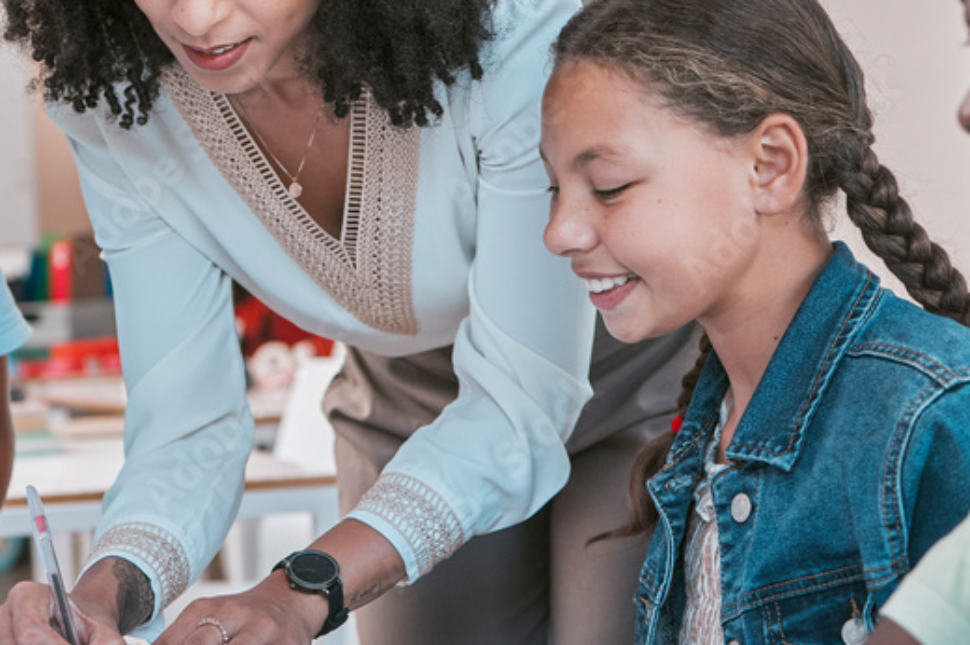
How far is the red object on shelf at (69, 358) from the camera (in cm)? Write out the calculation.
Edges: (17, 363), (120, 357)
Physical size ≈ 28.4 cm
Size in the image = √((120 − 17)² + (363 − 357)²) = 103 px
Focal length ≈ 1590 px
Depth = focal length × physical size ÷ size in the image = 1590 × 28.4 ÷ 103 = 438.4 cm
